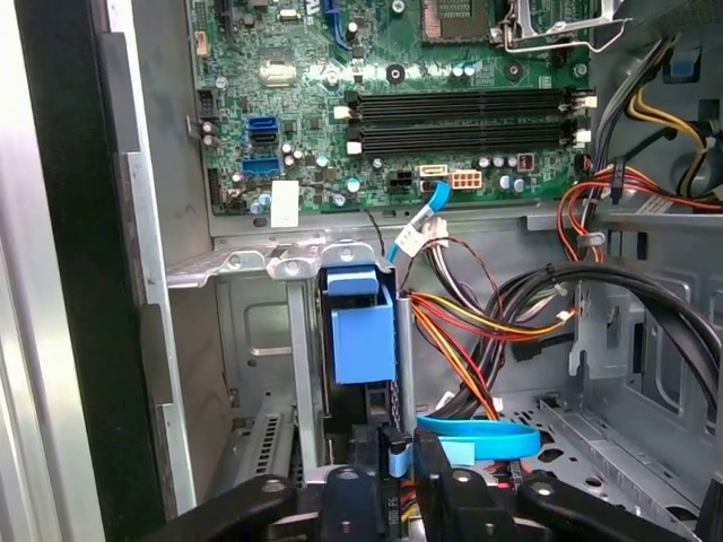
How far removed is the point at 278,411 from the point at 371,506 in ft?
0.738

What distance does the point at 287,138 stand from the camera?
274 mm

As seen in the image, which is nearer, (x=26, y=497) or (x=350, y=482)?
(x=350, y=482)

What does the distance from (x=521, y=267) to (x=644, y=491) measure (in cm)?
15.0

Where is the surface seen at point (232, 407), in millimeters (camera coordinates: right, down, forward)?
(-88, 88, 302)

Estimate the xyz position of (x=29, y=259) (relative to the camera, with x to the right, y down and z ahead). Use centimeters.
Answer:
(-21.8, -1.2, 29.1)

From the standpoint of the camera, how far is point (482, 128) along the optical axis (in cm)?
27.8

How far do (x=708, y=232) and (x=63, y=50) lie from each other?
0.256 metres

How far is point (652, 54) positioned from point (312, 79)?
8.27 inches

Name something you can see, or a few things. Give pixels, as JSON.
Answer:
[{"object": "coloured cables", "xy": [475, 328]}]

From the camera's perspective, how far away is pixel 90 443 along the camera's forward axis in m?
0.132

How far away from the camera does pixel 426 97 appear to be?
27.4cm

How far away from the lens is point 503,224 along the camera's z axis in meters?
0.305

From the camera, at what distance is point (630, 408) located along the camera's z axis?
26.9 centimetres

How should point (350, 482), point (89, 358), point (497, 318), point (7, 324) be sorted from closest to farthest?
1. point (350, 482)
2. point (89, 358)
3. point (497, 318)
4. point (7, 324)

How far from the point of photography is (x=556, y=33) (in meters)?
0.266

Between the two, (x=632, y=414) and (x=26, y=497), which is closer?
(x=632, y=414)

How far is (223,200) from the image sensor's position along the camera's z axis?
27.6cm
